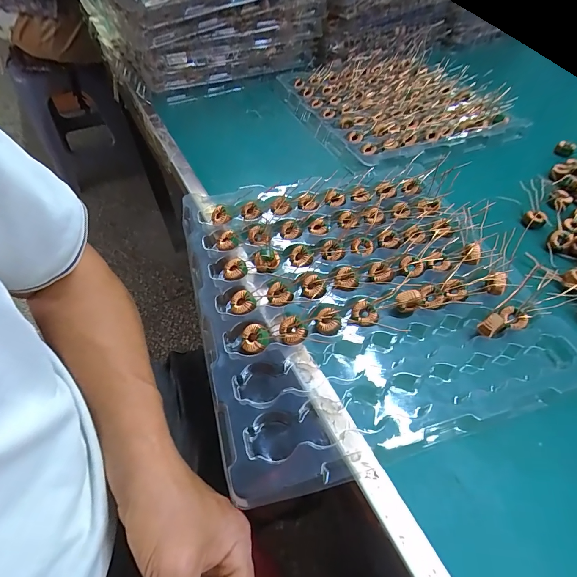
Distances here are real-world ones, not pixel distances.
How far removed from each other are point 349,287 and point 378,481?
149 mm

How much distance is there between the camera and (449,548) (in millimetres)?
202

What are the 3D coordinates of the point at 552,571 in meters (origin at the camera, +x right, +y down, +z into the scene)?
(0.159, 0.170, 0.201)

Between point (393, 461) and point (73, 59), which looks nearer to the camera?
point (393, 461)

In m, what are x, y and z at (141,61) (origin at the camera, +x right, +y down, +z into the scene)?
(-0.234, -0.359, 0.530)

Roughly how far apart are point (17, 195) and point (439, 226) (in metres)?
0.360

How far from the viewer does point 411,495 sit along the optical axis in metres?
0.214

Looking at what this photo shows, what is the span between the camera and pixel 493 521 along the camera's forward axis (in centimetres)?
21.4

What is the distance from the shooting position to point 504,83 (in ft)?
1.648

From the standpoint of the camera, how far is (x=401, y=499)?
0.689ft

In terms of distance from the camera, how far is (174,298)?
1178mm

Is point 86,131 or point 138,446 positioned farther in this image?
point 86,131

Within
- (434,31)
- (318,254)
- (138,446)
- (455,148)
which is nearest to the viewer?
(138,446)

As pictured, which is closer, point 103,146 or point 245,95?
point 245,95

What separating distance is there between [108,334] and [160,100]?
391 millimetres

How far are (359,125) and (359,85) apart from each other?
0.142 meters

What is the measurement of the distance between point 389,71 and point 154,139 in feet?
1.442

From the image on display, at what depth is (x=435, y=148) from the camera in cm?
44.6

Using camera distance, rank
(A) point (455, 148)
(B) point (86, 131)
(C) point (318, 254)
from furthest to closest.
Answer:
1. (B) point (86, 131)
2. (A) point (455, 148)
3. (C) point (318, 254)

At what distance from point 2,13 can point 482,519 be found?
160.5cm

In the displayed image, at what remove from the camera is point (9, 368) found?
0.214 metres

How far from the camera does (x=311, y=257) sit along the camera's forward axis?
314mm

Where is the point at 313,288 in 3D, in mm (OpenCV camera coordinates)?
(22, 0, 295)
